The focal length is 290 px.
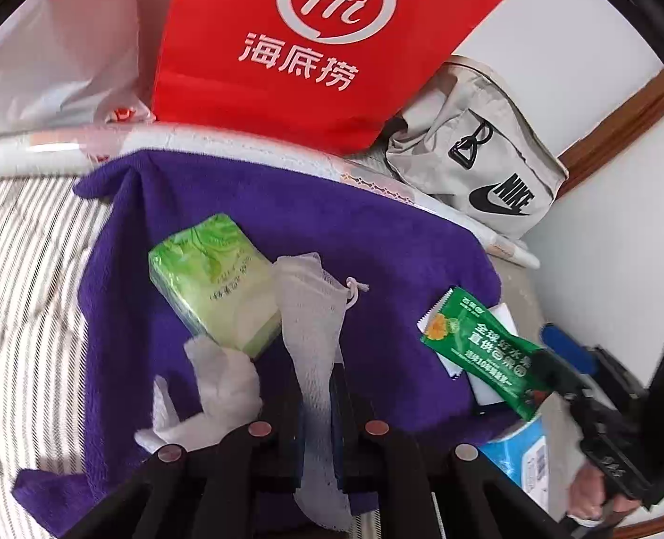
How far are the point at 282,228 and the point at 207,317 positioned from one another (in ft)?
0.308

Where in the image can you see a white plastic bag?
(52, 65)

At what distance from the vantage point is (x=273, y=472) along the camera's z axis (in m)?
0.059

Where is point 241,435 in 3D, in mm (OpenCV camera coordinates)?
(-25, 46, 69)

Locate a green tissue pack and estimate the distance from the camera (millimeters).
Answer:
(211, 277), 135 millimeters

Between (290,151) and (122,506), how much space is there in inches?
8.85

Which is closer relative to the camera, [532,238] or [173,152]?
[173,152]

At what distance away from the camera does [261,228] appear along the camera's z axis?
19.3 cm

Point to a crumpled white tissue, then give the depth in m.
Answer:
[222,386], 0.105 m

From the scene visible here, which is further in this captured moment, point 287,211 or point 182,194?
point 287,211

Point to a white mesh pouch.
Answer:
(311, 310)

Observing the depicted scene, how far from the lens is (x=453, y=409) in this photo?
0.691 feet

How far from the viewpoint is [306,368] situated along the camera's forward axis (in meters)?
0.105

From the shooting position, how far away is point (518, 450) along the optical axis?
0.154 m

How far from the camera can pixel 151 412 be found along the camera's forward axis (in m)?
0.108

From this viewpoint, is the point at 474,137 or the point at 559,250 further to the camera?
the point at 559,250

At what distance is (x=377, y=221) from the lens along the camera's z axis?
0.240 m

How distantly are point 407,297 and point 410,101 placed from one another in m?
0.215

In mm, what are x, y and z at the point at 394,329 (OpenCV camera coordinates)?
(49, 46, 219)

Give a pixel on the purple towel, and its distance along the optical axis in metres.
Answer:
(367, 234), 0.240 metres

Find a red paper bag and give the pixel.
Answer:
[320,41]

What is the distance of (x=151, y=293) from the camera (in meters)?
0.137

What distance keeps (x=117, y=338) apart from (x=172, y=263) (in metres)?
0.046
